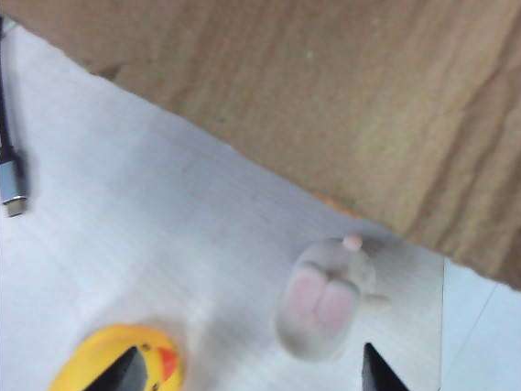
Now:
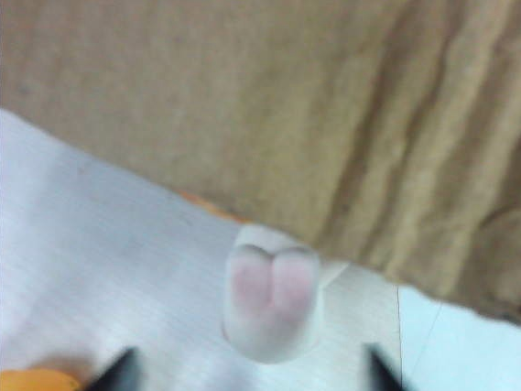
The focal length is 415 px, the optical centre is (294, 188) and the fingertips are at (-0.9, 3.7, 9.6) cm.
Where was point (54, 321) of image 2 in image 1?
[156, 290]
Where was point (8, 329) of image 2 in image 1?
[119, 292]
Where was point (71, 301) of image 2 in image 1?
[170, 275]
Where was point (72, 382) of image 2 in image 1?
[172, 340]
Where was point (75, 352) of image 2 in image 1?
[171, 317]
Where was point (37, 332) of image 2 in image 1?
[142, 297]
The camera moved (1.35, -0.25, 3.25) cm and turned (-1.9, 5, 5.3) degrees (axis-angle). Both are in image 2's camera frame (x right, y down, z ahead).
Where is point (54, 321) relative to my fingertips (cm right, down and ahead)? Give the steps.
Match in image 1: (156, 290)
Lens distortion: small
With the camera's turn undone = (156, 290) rotated by (1.9, -5, -5.3) degrees = (126, 293)
Disparity in x = 126 - 54 = 72 px
Pixels from centre = 126 - 294 = -168 px
Depth = (focal length × move right - pixels from centre × move ahead) / disparity = (415 × 1.35 - (-168) × 3.25) / 72 = (560.25 - (-546)) / 72 = 1106.25 / 72 = 15.4 cm
Right of the camera = (x - centre x) × depth / focal length = (54 - 294) × 15.4 / 415 = -8.9 cm
Down from the camera = (y - centre y) × depth / focal length = (321 - 188) × 15.4 / 415 = 4.9 cm
Offset = (right, down, depth) - fingertips = (-8.9, 4.9, 15.4) - (-0.9, 3.7, 9.6) = (-8.0, 1.2, 5.8) cm
Between the fingers? no
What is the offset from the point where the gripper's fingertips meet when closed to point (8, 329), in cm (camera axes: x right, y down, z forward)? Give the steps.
Match in image 1: (119, 292)
Lens distortion: small
With the camera's turn undone = (119, 292) rotated by (1.9, -5, -5.3) degrees = (87, 299)
Disparity in x = 87 - 8 = 79 px
Pixels from centre = 87 - 294 = -207 px
Depth = (focal length × move right - pixels from centre × move ahead) / disparity = (415 × 1.35 - (-207) × 3.25) / 79 = (560.25 - (-672.75)) / 79 = 1233 / 79 = 15.6 cm
Right of the camera = (x - centre x) × depth / focal length = (8 - 294) × 15.6 / 415 = -10.8 cm
Down from the camera = (y - centre y) × depth / focal length = (329 - 188) × 15.6 / 415 = 5.3 cm
Offset = (right, down, depth) - fingertips = (-10.8, 5.3, 15.6) - (-0.9, 3.7, 9.6) = (-9.9, 1.6, 6.0) cm
Between the fingers? no
